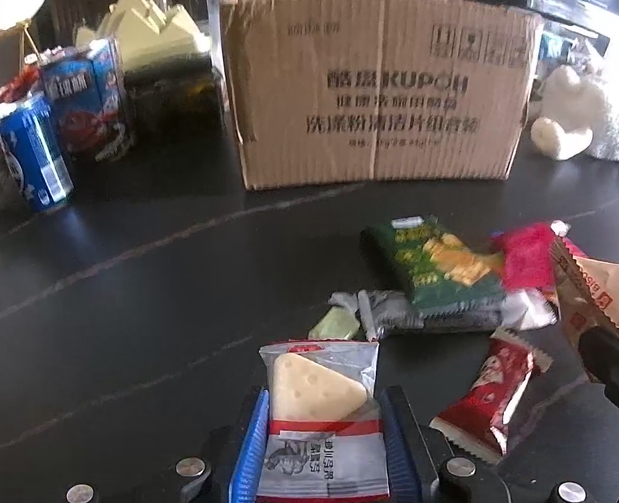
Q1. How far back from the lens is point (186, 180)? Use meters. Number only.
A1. 0.321

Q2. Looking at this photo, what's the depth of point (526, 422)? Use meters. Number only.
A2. 0.141

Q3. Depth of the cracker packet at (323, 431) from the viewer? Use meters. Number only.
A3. 0.105

